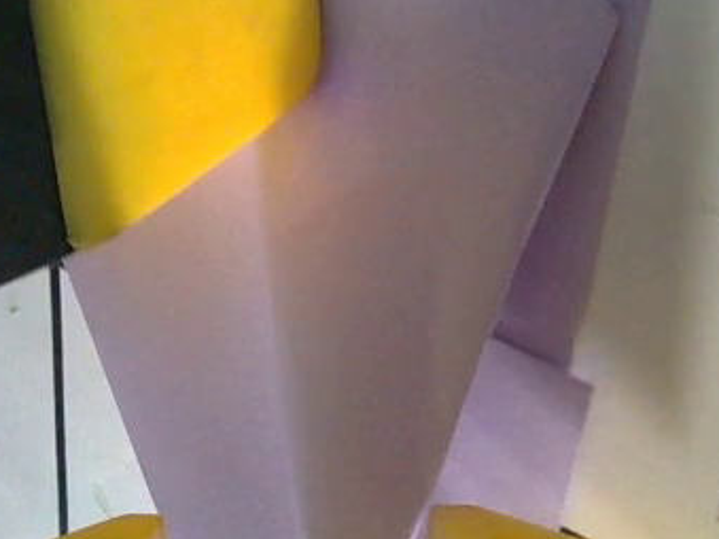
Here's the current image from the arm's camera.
Report the depth difference of the spot at pixel column 240, row 514 with respect to the spot at pixel column 285, row 26.
Answer: 42mm.
I want to know how far the spot at pixel column 117, row 162 is from the camera.
Answer: 82mm.
the spot at pixel column 247, row 357 or the spot at pixel column 488, row 416 nearer to camera
Answer: The spot at pixel column 488, row 416.
